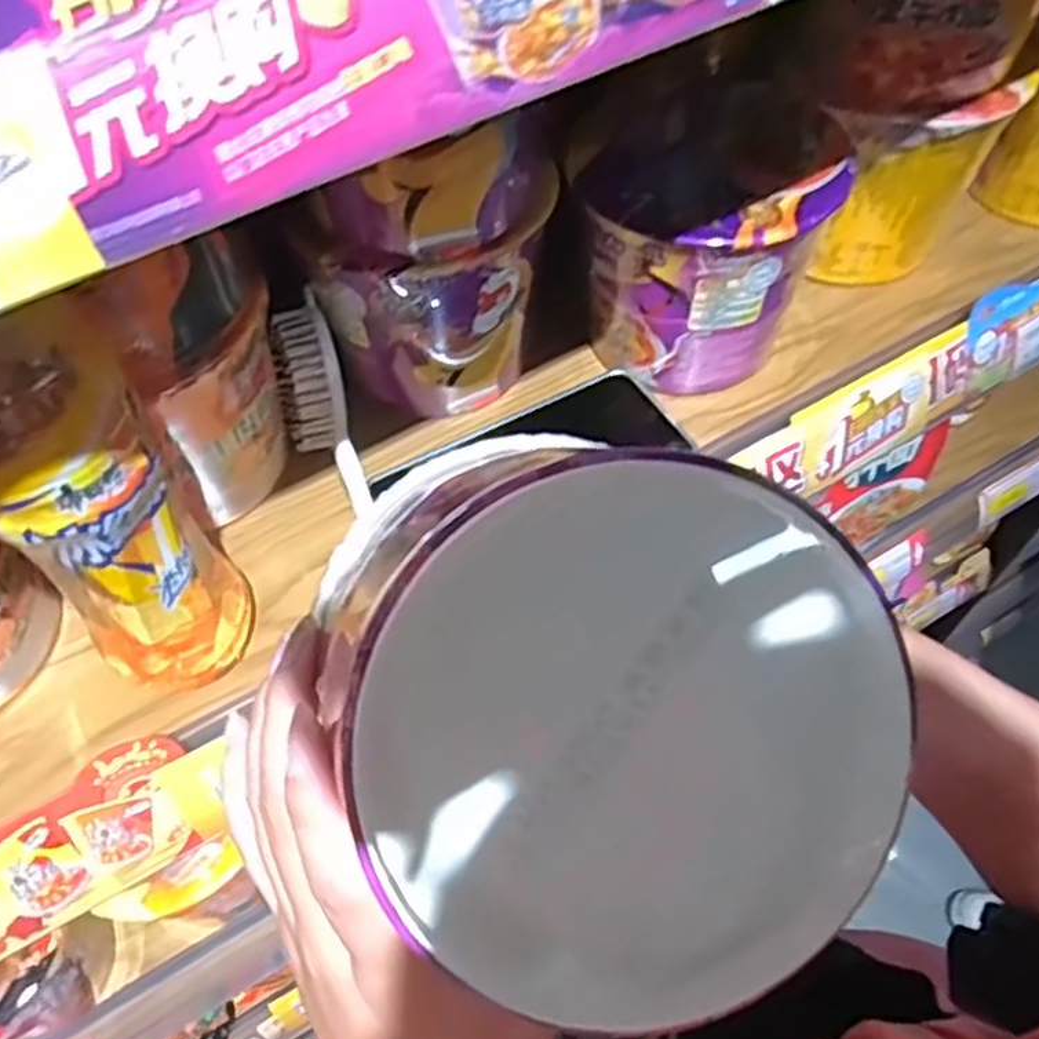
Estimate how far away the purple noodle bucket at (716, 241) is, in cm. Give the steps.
Edge pixels: (716, 89), (716, 392)
Actual size ≈ 15.8 cm
Size in the image = 392 - 89 = 303 px
Focal length ≈ 850 px
Distance = focal length * actual size / size in the image = 850 * 15.8 / 303 = 44.3 cm
